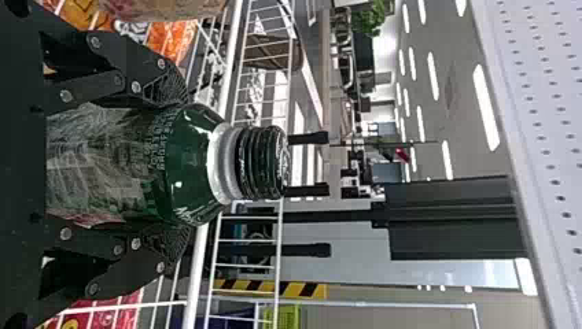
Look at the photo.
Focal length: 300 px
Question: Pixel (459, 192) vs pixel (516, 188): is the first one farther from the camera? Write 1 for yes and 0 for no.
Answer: 1

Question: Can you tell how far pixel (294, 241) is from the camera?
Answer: 2051 mm

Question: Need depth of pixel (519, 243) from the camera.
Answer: 1157 mm

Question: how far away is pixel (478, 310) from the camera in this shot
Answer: 1641 mm

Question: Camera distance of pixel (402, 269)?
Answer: 1820 mm

